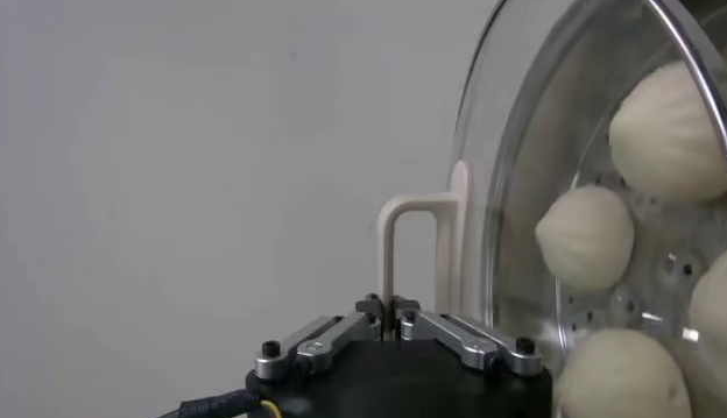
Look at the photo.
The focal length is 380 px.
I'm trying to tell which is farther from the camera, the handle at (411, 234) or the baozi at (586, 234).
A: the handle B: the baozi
A
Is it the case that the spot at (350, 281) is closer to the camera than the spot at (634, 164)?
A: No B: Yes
A
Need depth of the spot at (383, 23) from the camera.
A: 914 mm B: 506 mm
B
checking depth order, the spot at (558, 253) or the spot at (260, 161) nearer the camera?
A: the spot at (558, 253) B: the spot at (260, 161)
A
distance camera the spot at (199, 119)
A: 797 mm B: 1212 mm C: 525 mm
C
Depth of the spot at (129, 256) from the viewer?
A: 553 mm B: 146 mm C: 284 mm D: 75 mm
A
